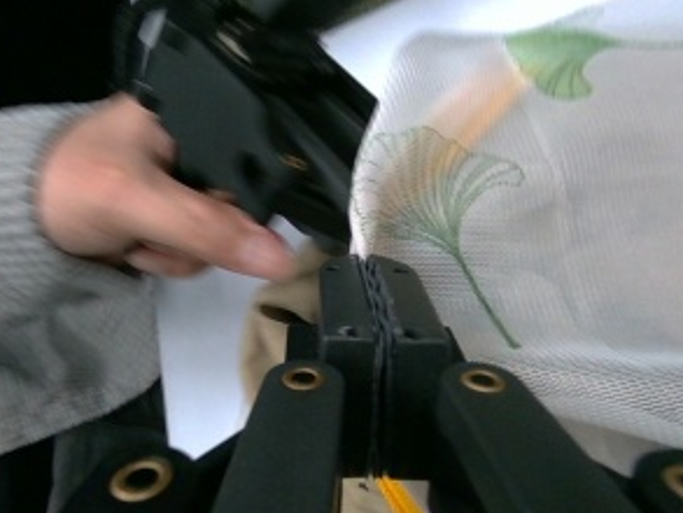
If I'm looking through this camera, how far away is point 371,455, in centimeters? 8.3
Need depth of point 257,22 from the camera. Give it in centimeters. 17.1
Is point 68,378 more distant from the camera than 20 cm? Yes.
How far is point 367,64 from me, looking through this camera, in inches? 13.7
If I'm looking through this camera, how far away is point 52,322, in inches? 17.1
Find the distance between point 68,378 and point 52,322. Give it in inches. 3.0
